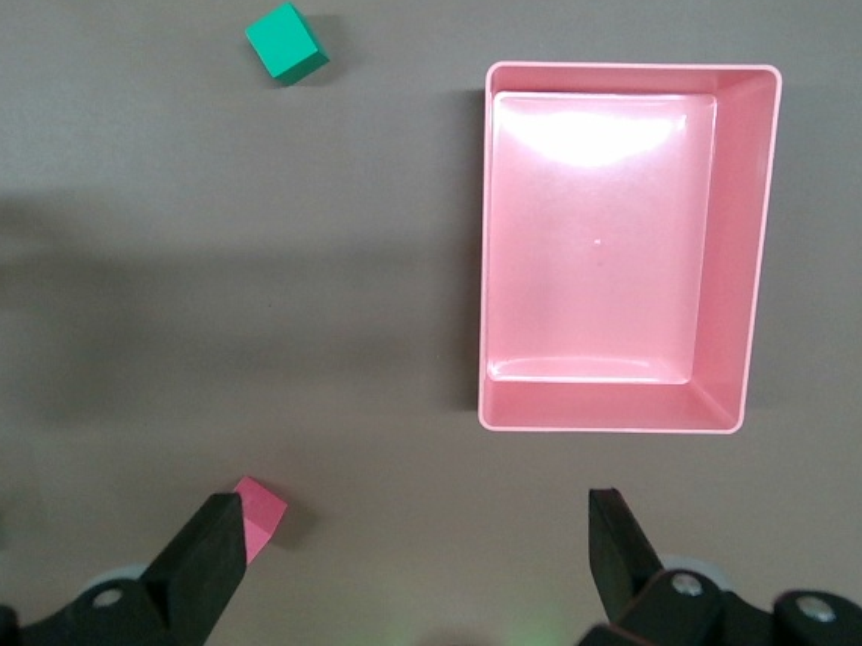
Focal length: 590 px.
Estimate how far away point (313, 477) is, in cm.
66.0
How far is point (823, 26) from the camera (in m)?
0.55
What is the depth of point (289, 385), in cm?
63.7
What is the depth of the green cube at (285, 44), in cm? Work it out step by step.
Physical size ≈ 5.2 cm
Edges: (262, 60), (311, 29)
Apparent size = √((311 - 262)² + (60 - 29)²) = 58 px
Depth = focal length · physical size / apparent size = 590 · 5.2 / 58 = 52.9 cm
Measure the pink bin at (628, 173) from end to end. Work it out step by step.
Physical size ≈ 32.0 cm
Edges: (625, 430), (633, 66)
Apparent size = √((633 - 625)² + (430 - 66)²) = 364 px
